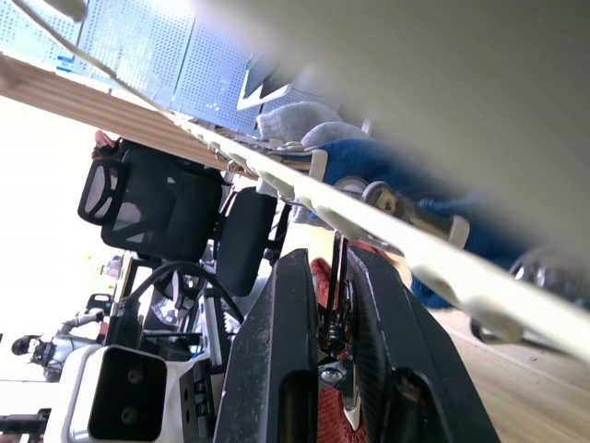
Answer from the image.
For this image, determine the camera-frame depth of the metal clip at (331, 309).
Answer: 9.1 centimeters
